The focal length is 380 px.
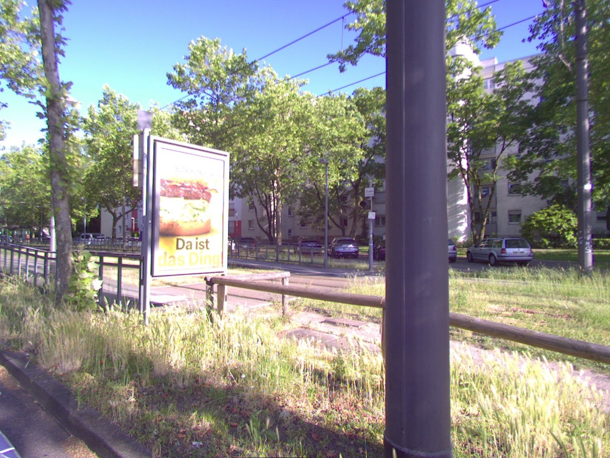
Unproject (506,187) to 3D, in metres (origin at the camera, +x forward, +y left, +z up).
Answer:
(39.88, -20.19, 4.08)

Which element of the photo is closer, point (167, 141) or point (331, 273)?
point (167, 141)

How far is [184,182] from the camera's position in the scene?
5.56m

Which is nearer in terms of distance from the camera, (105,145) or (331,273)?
(331,273)

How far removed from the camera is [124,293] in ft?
28.8

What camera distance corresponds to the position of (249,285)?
10.7 meters

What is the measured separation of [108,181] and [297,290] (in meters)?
30.5

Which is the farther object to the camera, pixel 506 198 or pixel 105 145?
pixel 506 198

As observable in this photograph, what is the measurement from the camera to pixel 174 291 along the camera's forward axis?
9368mm

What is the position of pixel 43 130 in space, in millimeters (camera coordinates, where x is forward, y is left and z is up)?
(5365, 3876, 1421)

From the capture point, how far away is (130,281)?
10.7 metres

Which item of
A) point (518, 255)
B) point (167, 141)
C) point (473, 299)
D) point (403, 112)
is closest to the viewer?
point (403, 112)

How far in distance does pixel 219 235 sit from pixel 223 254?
0.31 m

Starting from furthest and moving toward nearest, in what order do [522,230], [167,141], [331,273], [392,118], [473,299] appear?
[522,230], [331,273], [473,299], [167,141], [392,118]

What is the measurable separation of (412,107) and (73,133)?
523cm

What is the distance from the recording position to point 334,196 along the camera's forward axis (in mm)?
40240

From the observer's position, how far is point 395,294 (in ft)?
28.9

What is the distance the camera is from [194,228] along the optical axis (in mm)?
5704

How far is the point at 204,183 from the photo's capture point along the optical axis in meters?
5.88

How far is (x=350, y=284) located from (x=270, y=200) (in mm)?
34849

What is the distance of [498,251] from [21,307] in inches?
803

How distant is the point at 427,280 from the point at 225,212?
734cm

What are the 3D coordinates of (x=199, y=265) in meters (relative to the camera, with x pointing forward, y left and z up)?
(5.78, 1.64, -0.55)
